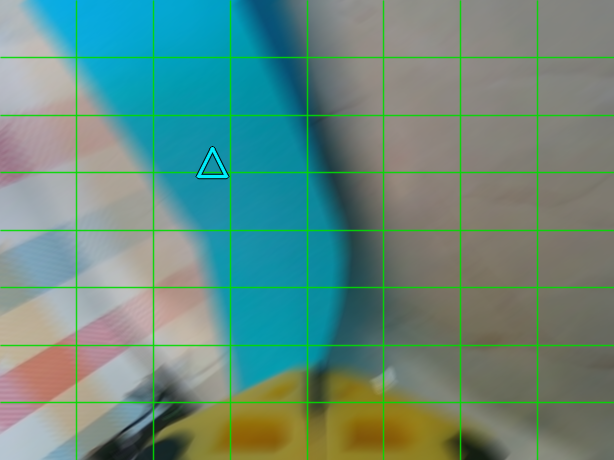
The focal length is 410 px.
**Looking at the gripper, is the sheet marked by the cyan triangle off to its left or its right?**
Looks like left.

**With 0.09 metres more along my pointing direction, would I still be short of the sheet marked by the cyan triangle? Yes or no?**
no

